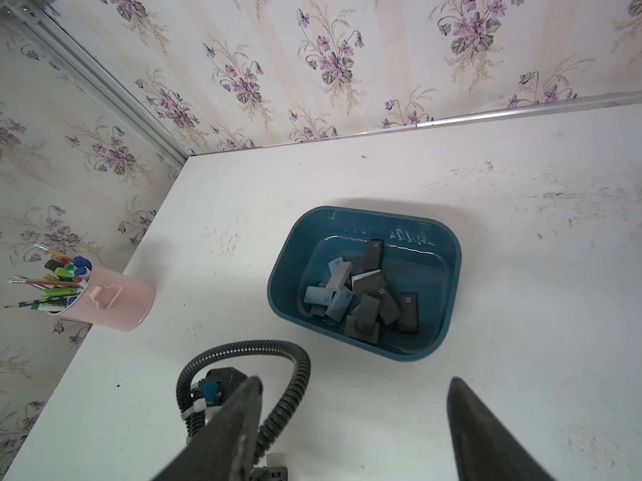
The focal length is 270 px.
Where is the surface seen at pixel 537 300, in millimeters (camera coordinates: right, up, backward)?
(258, -67, -297)

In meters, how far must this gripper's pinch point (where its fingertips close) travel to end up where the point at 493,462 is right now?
0.046

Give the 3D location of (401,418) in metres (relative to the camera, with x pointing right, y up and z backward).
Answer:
(0.094, -0.192, -0.305)

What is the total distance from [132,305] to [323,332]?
41.8 centimetres

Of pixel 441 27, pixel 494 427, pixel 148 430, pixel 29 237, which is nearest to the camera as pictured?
pixel 494 427

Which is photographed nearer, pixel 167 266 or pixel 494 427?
pixel 494 427

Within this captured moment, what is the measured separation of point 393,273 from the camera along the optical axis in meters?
0.386

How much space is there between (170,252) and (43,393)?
35.1 cm

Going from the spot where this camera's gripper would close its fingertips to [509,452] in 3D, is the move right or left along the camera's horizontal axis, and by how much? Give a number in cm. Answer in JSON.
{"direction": "right", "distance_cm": 3.3}

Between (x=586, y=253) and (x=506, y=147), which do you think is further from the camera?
(x=506, y=147)

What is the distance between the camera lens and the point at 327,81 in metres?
0.526

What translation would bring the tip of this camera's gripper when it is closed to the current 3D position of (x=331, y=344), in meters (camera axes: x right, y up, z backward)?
(0.006, -0.086, -0.288)

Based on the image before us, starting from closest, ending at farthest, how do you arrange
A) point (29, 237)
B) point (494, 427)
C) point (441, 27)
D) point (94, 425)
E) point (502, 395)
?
1. point (494, 427)
2. point (502, 395)
3. point (441, 27)
4. point (94, 425)
5. point (29, 237)

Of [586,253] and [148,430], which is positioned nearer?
[586,253]

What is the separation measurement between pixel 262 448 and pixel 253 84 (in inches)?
23.55

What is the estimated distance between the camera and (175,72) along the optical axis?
612 millimetres

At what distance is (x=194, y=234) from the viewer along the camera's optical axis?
0.627 meters

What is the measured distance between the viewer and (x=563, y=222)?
0.322 meters

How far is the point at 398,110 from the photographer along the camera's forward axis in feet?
1.727

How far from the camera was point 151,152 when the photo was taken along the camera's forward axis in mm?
782

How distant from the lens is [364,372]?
345 millimetres

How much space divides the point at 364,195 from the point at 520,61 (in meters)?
0.320

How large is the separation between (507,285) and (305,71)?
19.27 inches

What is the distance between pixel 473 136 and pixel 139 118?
2.556 feet

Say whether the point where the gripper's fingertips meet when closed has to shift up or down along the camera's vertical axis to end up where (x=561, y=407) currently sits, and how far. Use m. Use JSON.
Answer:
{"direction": "down", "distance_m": 0.107}

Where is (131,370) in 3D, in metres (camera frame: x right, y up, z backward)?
(-0.330, -0.214, -0.516)

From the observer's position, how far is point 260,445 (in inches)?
7.18
